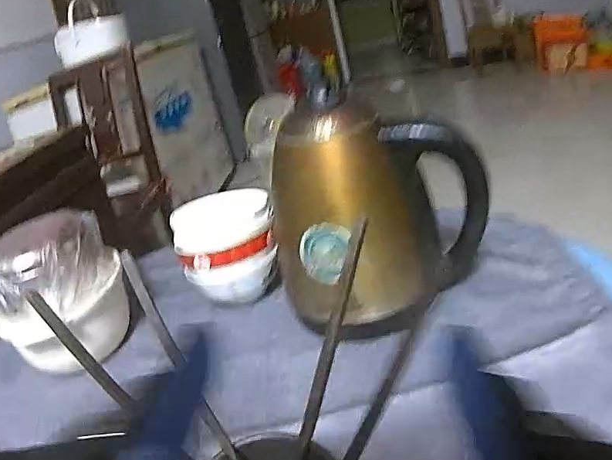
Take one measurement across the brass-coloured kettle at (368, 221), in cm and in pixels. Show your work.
Actual span ~ 20.2 cm
Opposite edges: (271, 193), (476, 253)
Apparent span = sqrt((476 - 271)**2 + (253 - 193)**2) = 214 px
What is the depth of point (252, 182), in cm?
265.6
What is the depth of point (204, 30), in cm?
264.1
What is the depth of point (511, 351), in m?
0.378
